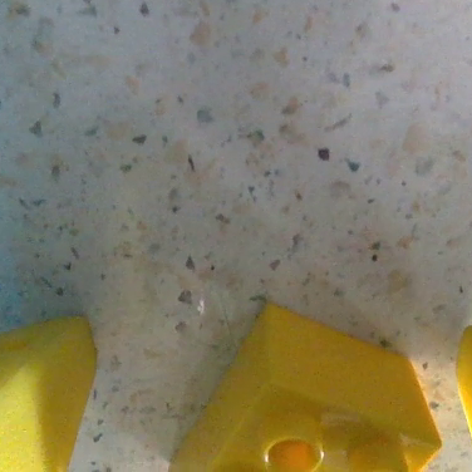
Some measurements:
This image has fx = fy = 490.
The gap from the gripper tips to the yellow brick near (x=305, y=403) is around 0.9 in.
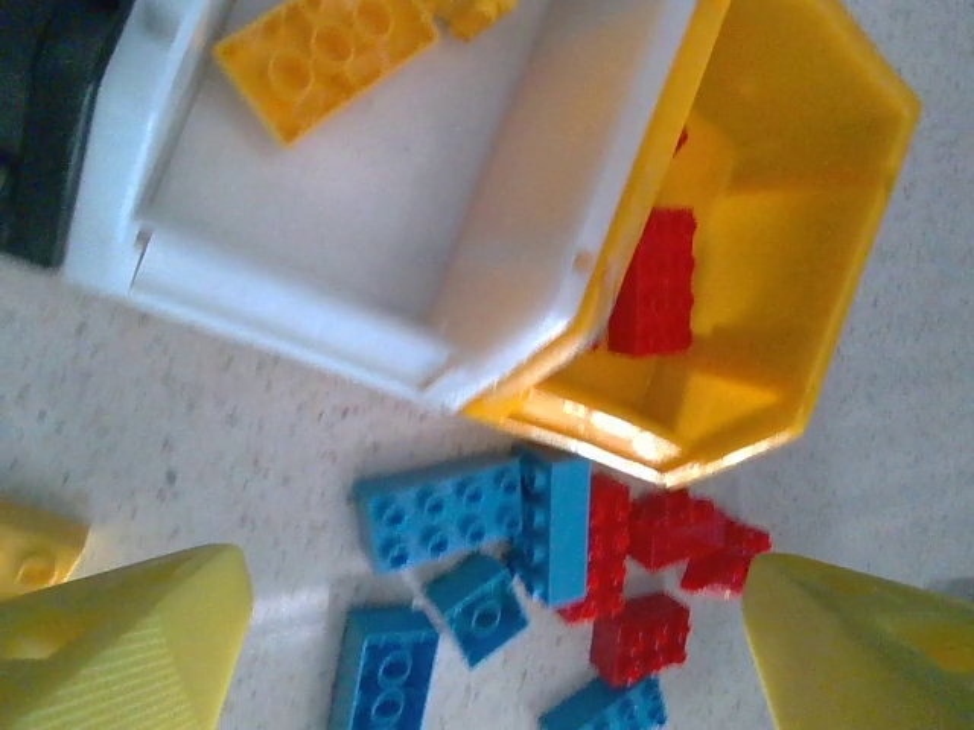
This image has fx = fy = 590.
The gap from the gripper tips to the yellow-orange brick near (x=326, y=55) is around 6.3 in.
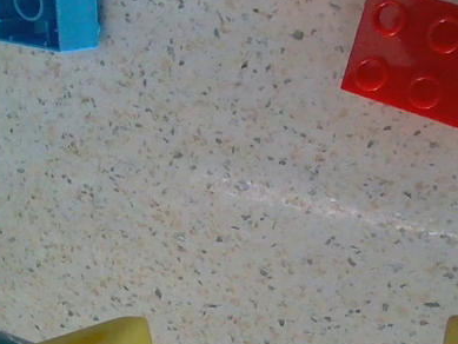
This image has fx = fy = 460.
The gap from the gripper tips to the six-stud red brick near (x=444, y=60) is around 3.2 in.
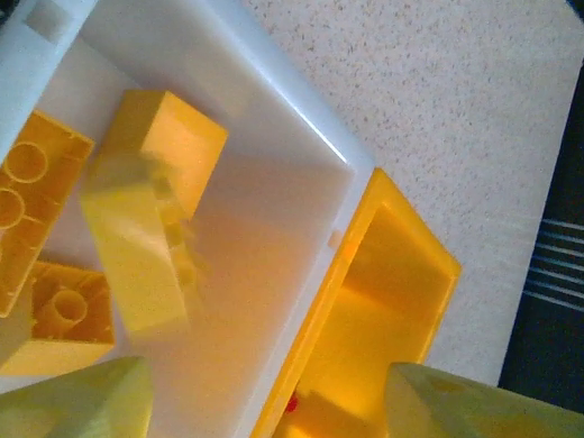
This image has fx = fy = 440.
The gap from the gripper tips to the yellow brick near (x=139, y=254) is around 2.8 in.
